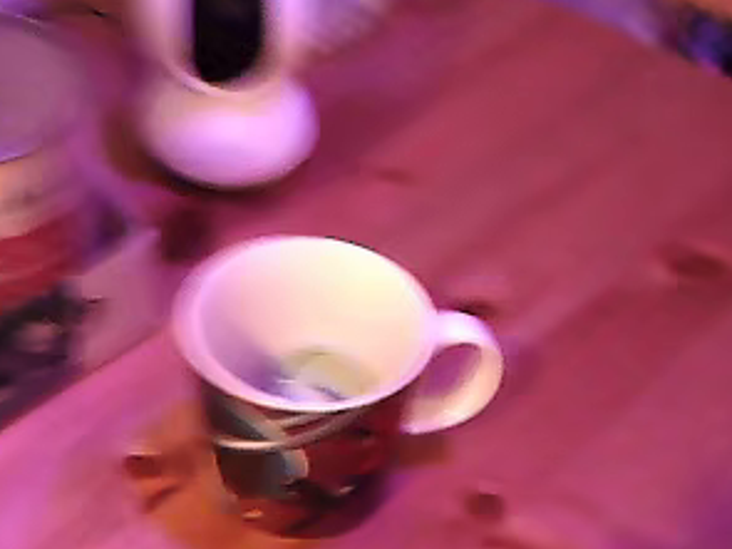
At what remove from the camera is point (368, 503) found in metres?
0.403

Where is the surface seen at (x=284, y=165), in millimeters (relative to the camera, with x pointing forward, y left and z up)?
(541, 39, 52)

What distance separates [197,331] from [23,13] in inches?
14.41

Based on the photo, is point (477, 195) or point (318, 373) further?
point (477, 195)

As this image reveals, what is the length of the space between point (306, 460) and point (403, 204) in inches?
8.39

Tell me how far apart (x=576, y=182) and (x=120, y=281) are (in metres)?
0.244

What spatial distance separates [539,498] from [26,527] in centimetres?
18.8

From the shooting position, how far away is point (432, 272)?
0.514m

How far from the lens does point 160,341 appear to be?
18.29 inches

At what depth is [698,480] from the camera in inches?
17.22

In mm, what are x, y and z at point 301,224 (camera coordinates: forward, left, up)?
(532, 30, 23)

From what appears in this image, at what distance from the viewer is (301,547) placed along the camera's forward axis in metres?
0.395

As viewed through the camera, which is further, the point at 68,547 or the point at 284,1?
the point at 284,1

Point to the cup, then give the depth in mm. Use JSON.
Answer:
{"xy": [306, 368], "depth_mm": 427}

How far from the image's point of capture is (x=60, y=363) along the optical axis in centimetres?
42.9

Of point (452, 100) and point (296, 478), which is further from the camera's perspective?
point (452, 100)

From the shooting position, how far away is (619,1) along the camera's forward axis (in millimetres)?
787

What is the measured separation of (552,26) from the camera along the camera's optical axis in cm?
68.4
